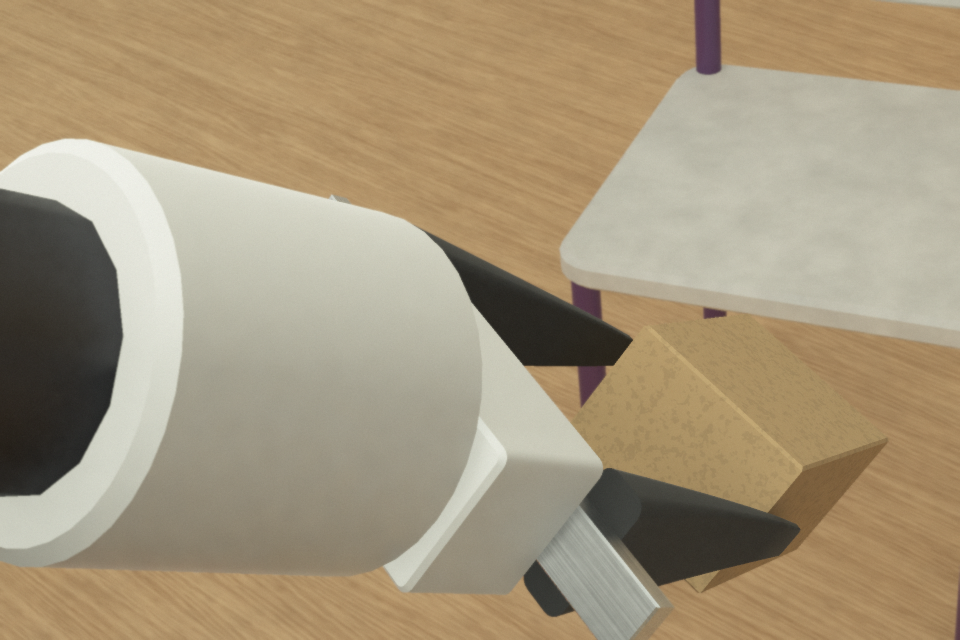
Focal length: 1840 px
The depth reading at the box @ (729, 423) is 44.1 centimeters.
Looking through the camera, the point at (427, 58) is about 311.2 centimeters away.
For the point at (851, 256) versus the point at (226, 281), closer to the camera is the point at (226, 281).
